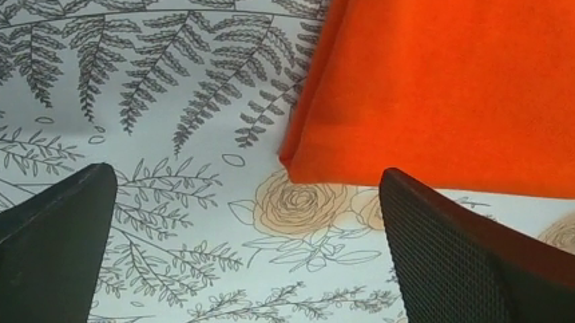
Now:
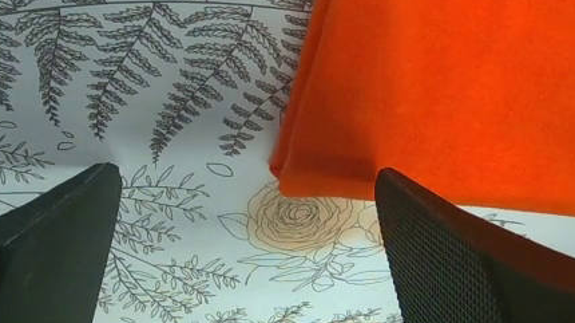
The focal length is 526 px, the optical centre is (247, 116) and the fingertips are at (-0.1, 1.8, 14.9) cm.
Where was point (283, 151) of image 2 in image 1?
[293, 144]
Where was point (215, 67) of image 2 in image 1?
[237, 68]
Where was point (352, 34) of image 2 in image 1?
[357, 39]
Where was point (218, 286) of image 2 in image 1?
[223, 268]
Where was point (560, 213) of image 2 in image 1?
[524, 194]
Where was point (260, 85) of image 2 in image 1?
[274, 83]
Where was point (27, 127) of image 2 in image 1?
[63, 123]
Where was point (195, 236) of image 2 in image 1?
[206, 222]
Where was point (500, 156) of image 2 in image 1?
[477, 145]
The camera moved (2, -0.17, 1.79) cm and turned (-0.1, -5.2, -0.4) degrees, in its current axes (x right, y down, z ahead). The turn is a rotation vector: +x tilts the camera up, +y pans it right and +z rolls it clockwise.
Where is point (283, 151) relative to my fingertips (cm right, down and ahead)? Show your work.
Same point in image 1: (293, 144)
Lens distortion: small
Without the rotation = (293, 144) rotated by (0.1, 5.2, 0.4) degrees = (341, 144)
Parallax in x = 341 − 283 = 58 px
Pixels from centre = 341 − 247 = 94 px
Depth = (focal length × move right − pixels from centre × move ahead) / parallax = (526 × 2 − 94 × 1.79) / 58 = (1052 − 168.26) / 58 = 883.74 / 58 = 15.2 cm
Right of the camera = (x − centre x) × depth / focal length = (283 − 247) × 15.2 / 526 = 1.0 cm
Down from the camera = (y − centre y) × depth / focal length = (151 − 116) × 15.2 / 526 = 1.0 cm
Offset = (right, down, depth) − fingertips = (1.0, 1.0, 15.2) − (-0.1, 1.8, 14.9) = (1.1, -0.8, 0.3) cm
Between the fingers? maybe
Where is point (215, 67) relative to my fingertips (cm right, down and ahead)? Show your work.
Same point in image 1: (237, 68)
Lens distortion: small
Without the rotation = (237, 68) rotated by (0.1, 5.2, 0.4) degrees = (285, 67)
Parallax in x = 285 − 215 = 70 px
Pixels from centre = 285 − 247 = 38 px
Depth = (focal length × move right − pixels from centre × move ahead) / parallax = (526 × 2 − 38 × 1.79) / 70 = (1052 − 68.02) / 70 = 983.98 / 70 = 14.1 cm
Right of the camera = (x − centre x) × depth / focal length = (215 − 247) × 14.1 / 526 = -0.9 cm
Down from the camera = (y − centre y) × depth / focal length = (67 − 116) × 14.1 / 526 = -1.3 cm
Offset = (right, down, depth) − fingertips = (-0.9, -1.3, 14.1) − (-0.1, 1.8, 14.9) = (-0.8, -3.1, -0.8) cm
Between the fingers? no
